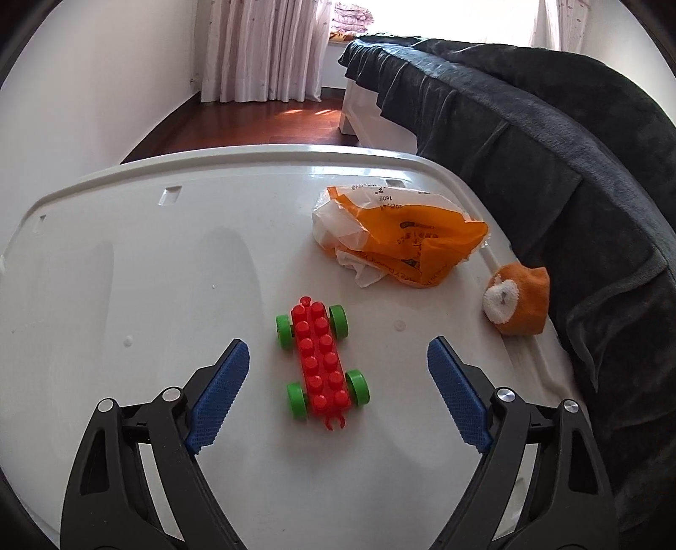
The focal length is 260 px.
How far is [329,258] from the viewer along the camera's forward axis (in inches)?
7.21

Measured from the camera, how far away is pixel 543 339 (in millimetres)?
159

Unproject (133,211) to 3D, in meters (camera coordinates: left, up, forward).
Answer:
(0.194, 0.060, 0.181)

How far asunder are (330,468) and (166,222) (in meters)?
0.213

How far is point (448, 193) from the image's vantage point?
266 millimetres

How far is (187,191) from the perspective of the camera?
0.672ft

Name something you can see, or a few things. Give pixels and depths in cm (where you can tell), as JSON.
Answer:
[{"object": "white plastic lid", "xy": [127, 262], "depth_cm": 15.0}, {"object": "dark grey blanket", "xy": [571, 169]}]

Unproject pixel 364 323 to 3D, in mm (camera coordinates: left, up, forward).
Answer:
(-15, -29, 157)

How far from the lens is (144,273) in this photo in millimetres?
149

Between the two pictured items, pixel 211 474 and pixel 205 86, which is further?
pixel 205 86

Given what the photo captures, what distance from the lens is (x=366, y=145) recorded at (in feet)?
2.712

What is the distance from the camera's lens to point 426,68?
13.96 inches

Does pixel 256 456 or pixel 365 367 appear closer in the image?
pixel 256 456

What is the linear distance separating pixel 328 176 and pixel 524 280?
0.199 meters

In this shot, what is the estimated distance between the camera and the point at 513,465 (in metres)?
0.040

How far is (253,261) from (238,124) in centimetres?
134.1

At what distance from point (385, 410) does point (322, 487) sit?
0.178 feet

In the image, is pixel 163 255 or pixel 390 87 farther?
pixel 390 87
